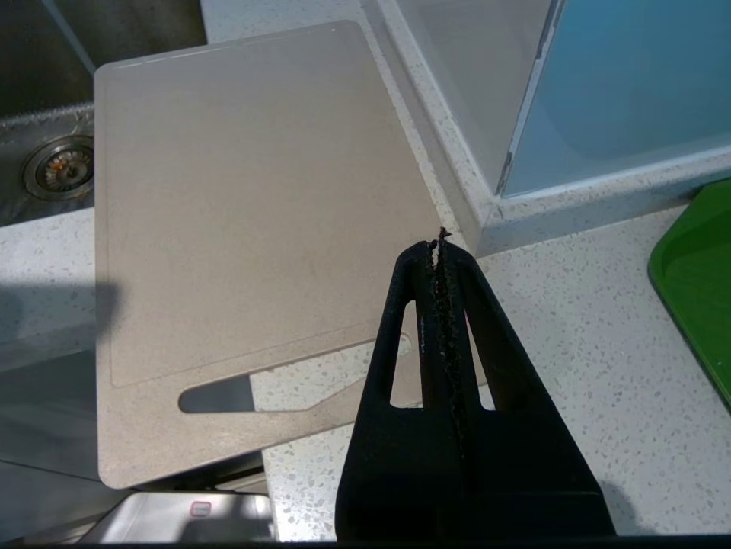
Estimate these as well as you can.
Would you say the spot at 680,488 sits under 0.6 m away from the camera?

Yes.

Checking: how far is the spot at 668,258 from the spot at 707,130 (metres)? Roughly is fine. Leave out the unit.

0.09

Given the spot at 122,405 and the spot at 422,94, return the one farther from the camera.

spot at 422,94

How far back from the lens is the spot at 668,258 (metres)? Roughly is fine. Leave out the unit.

0.34

